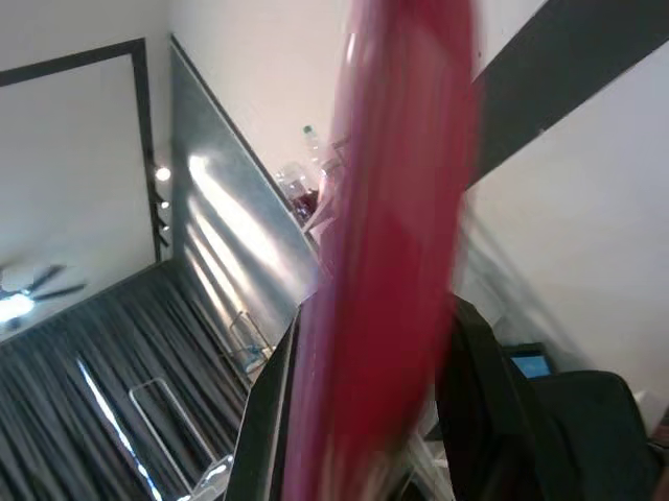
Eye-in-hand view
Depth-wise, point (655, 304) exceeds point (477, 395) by eighty-three centimetres.
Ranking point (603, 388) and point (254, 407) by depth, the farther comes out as point (603, 388).
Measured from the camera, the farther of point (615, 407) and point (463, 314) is point (615, 407).
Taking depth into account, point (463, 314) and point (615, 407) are ninety-five centimetres apart.
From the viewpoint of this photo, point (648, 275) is eighty-eight centimetres away.
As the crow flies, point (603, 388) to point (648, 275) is twenty-six centimetres.
